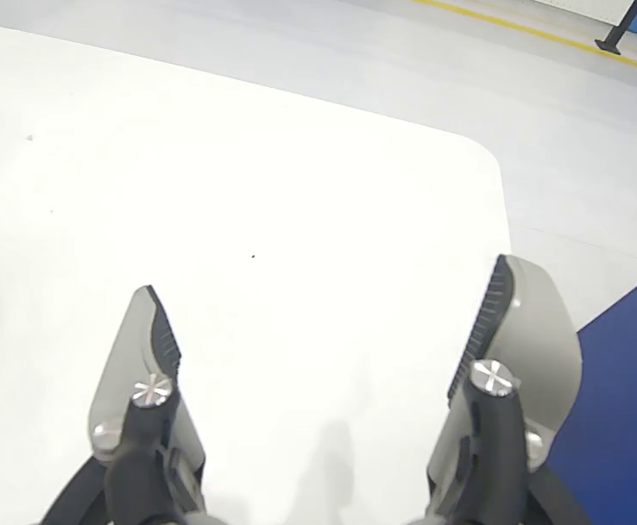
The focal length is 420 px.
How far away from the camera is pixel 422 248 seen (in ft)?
1.27

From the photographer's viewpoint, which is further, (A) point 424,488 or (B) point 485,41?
(B) point 485,41

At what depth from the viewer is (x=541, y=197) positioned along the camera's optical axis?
1.61 m

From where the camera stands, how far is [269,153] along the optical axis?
0.44 m

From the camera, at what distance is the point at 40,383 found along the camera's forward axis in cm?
25.5

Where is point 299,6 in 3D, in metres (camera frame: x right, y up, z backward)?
(-0.086, 1.464, -2.390)

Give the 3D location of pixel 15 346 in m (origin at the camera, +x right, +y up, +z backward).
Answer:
(-0.201, -0.055, -0.266)

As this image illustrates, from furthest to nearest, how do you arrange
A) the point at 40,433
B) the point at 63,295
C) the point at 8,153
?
the point at 8,153
the point at 63,295
the point at 40,433

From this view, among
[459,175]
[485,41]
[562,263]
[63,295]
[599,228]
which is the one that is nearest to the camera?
[63,295]

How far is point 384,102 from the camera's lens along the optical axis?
6.148 ft

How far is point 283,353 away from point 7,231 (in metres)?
0.25

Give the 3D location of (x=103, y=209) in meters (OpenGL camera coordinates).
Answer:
(-0.181, 0.046, -0.353)

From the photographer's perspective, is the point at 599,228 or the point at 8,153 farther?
the point at 599,228

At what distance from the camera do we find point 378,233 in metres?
0.39

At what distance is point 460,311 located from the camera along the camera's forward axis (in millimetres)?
350

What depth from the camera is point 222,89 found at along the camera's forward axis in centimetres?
49.6

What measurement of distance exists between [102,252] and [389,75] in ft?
6.57

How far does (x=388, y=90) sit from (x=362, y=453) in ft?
6.34

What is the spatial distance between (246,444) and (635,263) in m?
1.69

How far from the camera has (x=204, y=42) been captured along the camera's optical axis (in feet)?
6.47

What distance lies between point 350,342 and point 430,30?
2.63 m

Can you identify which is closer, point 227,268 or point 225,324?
point 225,324

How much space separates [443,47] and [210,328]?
8.199ft
